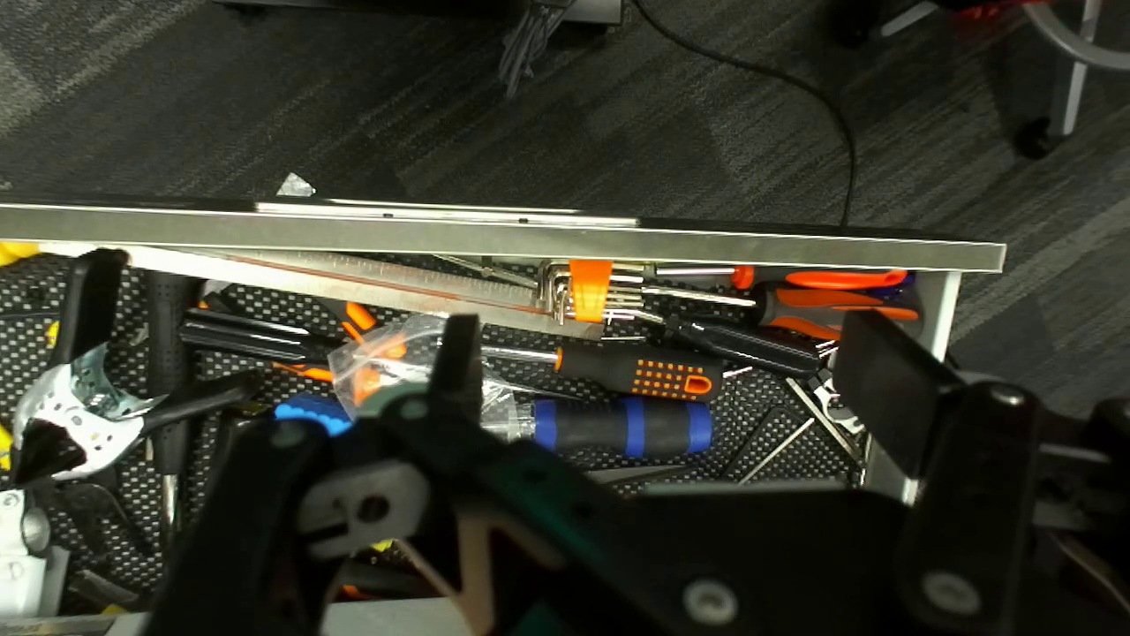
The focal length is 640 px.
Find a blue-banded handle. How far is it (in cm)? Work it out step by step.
Location: (621, 427)
Edges: (533, 427), (713, 427)
Size in pixels = 713 - 533 = 180 px
Physical size: about 11.5 cm
Distance = focal length * physical size / size in pixels = 640 * 11.5 / 180 = 40.9 cm
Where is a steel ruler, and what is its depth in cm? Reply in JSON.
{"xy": [396, 286], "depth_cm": 37.3}
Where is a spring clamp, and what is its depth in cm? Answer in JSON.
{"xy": [83, 414], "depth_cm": 35.8}
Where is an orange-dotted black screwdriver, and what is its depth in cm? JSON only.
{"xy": [648, 368], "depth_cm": 40.2}
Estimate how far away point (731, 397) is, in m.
0.437
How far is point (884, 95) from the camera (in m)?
1.221
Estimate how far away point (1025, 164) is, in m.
1.284
